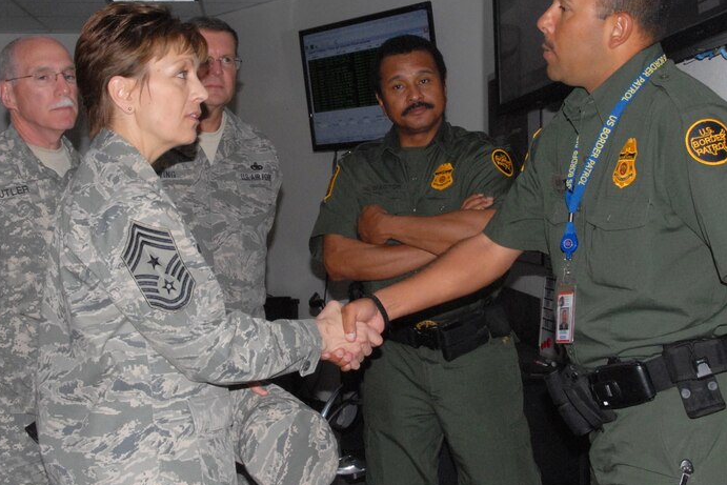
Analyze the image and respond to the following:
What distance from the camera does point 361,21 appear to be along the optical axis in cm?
552

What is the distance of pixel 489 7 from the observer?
486 centimetres

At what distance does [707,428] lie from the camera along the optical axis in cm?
140

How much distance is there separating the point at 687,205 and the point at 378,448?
1354mm

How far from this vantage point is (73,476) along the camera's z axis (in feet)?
4.69

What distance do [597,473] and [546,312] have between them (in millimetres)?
1261

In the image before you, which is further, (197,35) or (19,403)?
(19,403)

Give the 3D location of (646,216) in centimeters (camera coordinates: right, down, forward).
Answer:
(50, -5, 145)

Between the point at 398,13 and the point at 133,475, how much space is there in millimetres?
4354

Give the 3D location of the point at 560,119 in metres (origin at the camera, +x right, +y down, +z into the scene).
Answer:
(0.42, -0.26, 1.75)

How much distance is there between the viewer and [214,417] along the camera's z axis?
4.93 feet

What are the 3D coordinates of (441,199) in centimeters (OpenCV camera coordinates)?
(24, -13, 251)

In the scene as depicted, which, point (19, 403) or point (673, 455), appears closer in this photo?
point (673, 455)

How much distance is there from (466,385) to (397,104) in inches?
34.7

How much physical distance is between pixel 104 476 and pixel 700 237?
3.60 ft

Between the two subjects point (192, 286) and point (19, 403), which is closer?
point (192, 286)

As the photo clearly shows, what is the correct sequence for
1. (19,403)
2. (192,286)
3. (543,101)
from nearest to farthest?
(192,286), (19,403), (543,101)

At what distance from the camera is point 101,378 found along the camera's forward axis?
4.66 feet

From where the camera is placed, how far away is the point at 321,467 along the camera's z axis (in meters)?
1.65

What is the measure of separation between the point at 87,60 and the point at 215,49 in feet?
3.70

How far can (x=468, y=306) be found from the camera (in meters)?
2.42

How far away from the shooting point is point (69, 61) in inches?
94.6

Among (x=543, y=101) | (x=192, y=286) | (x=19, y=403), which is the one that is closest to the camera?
(x=192, y=286)
